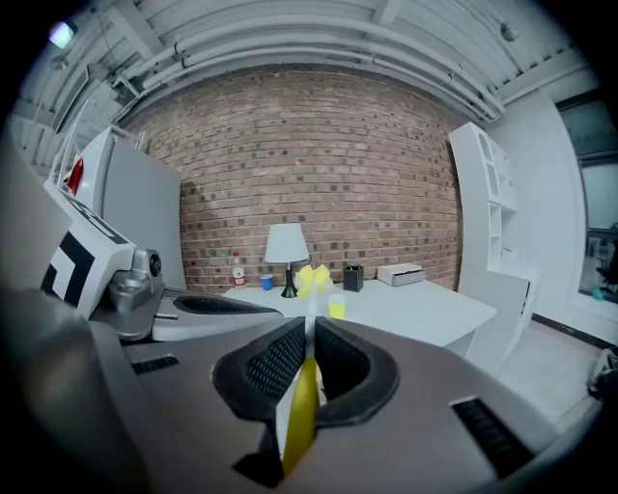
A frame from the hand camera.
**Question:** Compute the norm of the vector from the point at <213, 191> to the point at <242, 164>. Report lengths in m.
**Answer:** About 0.250 m.

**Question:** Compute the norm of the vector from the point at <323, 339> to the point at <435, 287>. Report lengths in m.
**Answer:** About 0.885 m.

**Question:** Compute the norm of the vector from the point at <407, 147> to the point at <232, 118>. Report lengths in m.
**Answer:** About 1.294 m.

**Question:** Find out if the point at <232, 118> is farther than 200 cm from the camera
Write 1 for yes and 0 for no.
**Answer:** 0

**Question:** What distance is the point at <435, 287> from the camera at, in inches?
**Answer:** About 25.2 in.

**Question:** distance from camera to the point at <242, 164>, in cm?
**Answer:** About 79.3 cm.

